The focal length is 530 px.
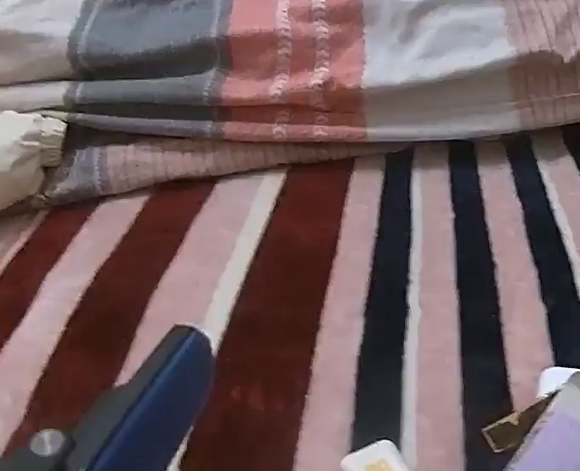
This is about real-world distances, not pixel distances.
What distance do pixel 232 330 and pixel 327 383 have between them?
0.091 m

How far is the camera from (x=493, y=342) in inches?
13.74

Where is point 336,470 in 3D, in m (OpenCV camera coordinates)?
(0.021, 0.142, 0.297)

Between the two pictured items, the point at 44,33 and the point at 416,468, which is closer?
the point at 416,468

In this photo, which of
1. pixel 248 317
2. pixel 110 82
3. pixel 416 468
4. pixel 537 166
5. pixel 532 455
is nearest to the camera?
pixel 532 455

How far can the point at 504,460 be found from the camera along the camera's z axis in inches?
10.98

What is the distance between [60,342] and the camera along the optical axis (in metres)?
0.418

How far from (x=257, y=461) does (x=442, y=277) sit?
209 mm

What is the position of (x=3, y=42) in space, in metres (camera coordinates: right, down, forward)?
(-0.392, -0.227, 0.584)

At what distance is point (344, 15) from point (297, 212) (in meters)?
0.225

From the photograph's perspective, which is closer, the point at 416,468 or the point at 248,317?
the point at 416,468

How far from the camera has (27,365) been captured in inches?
15.80

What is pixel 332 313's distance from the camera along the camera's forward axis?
403mm

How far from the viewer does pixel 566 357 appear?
323 millimetres

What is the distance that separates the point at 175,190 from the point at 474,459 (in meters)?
0.420

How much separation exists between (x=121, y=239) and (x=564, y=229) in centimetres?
42.9

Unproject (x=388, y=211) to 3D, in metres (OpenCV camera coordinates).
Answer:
(0.094, -0.023, 0.499)

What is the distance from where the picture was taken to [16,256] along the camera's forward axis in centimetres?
52.4

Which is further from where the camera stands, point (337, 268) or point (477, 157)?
point (477, 157)

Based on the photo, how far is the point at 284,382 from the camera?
35.8 cm

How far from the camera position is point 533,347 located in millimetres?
337

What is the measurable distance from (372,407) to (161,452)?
257 mm

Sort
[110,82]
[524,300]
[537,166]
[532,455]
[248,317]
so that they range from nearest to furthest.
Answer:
[532,455], [524,300], [248,317], [537,166], [110,82]
